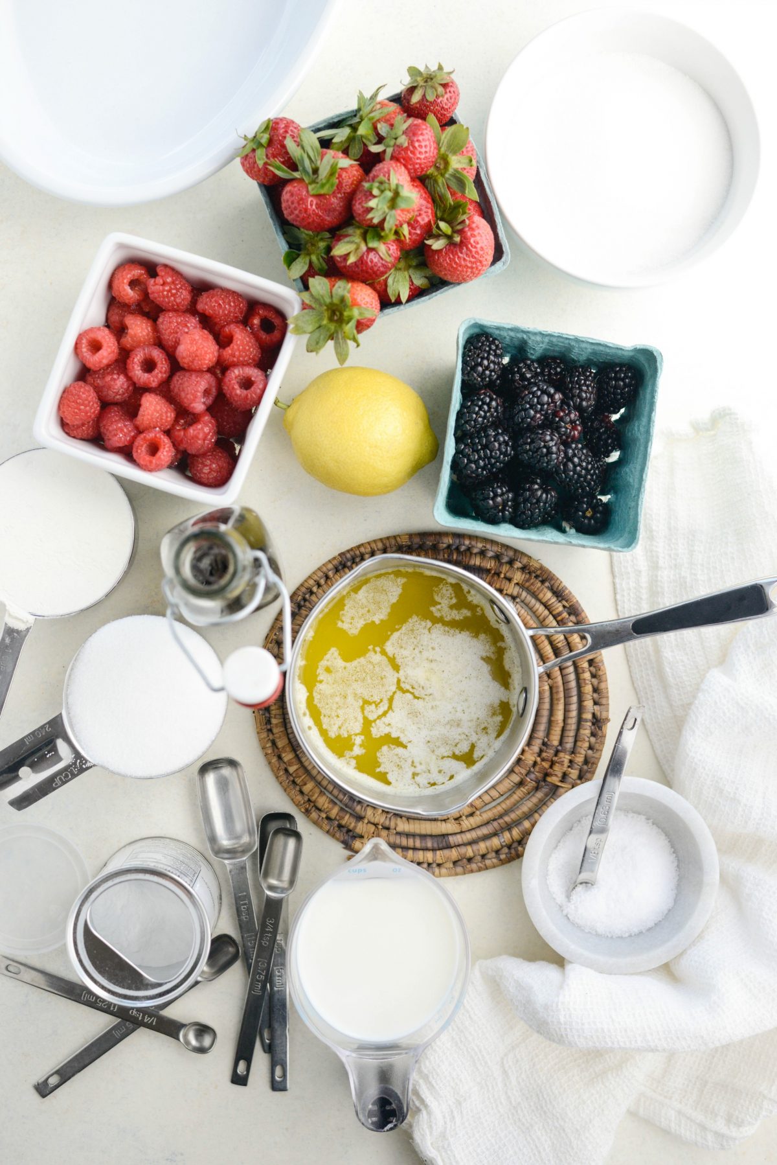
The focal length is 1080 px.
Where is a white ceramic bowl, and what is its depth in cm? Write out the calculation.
Position in the image: (565, 57)
Edge pixels: (493, 185), (737, 74)
Size in the image = √((737 − 493)² + (185 − 74)²) = 268 px
Actual size ≈ 14.2 cm
Depth = focal length × actual size ÷ size in the image = 1080 × 14.2 ÷ 268 = 57.2 cm
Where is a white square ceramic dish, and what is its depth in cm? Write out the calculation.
Position in the image: (96, 317)
Edge pixels: (119, 475), (193, 256)
Size in the image = √((193 − 119)² + (475 − 256)²) = 231 px
Actual size ≈ 11.2 cm
Depth = focal length × actual size ÷ size in the image = 1080 × 11.2 ÷ 231 = 52.4 cm
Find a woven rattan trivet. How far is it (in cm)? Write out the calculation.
Position in the image: (539, 759)
Edge pixels: (357, 849), (559, 580)
Size in the image = √((559 − 357)² + (849 − 580)²) = 336 px
Actual size ≈ 18.8 cm
Depth = focal length × actual size ÷ size in the image = 1080 × 18.8 ÷ 336 = 60.4 cm
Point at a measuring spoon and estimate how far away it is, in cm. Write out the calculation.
Position in the image: (278, 974)
Edge pixels: (275, 813), (278, 1090)
Size in the image = √((278 − 275)² + (1090 − 813)²) = 277 px
Actual size ≈ 15.4 cm
Depth = focal length × actual size ÷ size in the image = 1080 × 15.4 ÷ 277 = 60.0 cm
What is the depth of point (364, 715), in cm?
60.2
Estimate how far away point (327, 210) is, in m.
0.51
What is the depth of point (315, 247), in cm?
52.6
